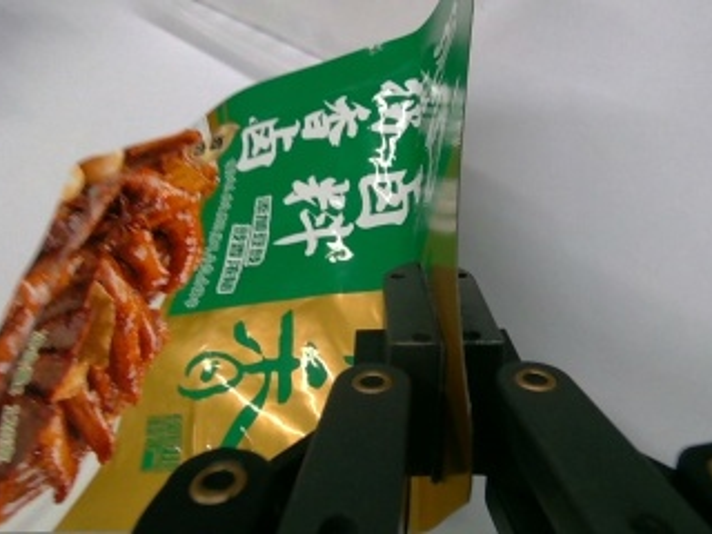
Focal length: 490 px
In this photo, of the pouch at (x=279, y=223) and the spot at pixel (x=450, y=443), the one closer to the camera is the spot at pixel (x=450, y=443).
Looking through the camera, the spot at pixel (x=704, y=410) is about twelve centimetres away.
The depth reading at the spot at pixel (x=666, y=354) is thirteen centimetres.
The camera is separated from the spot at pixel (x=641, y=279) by fifteen centimetres.
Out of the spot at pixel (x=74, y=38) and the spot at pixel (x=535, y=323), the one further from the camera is the spot at pixel (x=74, y=38).
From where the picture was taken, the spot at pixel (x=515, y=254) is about sixteen centimetres away.
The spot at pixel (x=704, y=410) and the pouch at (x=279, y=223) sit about thirteen centimetres from each other.
